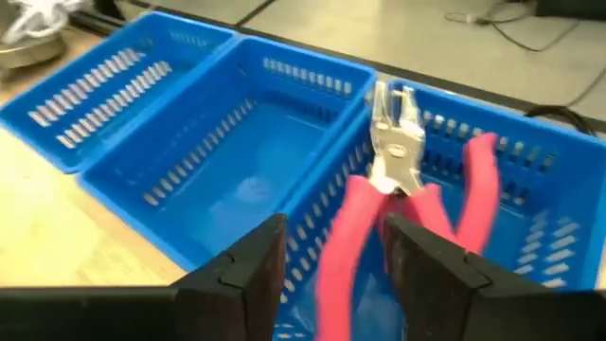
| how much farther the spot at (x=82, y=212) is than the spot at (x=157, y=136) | 3 cm |
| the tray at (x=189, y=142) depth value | 22 cm |
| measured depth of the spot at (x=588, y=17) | 160 cm |
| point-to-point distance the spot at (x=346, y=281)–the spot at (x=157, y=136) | 15 cm |
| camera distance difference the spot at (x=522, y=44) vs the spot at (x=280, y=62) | 134 cm |
